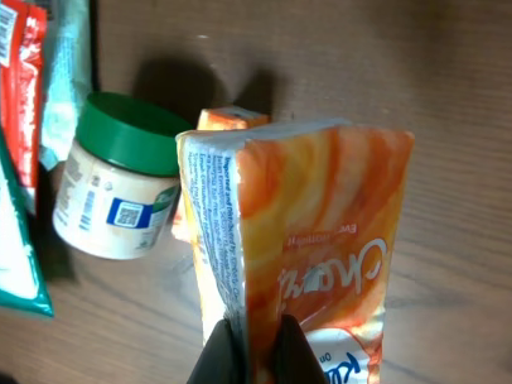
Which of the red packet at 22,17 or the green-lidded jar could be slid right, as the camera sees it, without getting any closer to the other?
The green-lidded jar.
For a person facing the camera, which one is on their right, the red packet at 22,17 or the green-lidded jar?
The red packet.
